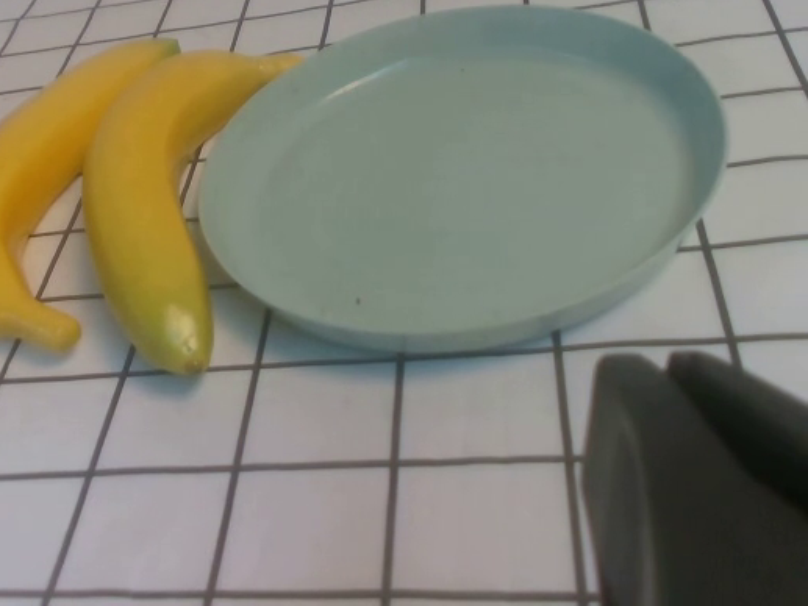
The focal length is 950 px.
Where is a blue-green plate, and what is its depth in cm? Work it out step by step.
Pixel: (461, 180)
Endpoints: (203, 232), (724, 127)
Span in pixels = sqrt((724 - 203)^2 + (232 - 127)^2) = 531 px
Physical span ≈ 17.1 cm
Depth = focal length * physical span / span in pixels = 950 * 17.1 / 531 = 30.6 cm
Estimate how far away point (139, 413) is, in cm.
31.1
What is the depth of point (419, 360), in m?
0.285
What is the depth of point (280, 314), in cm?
29.6
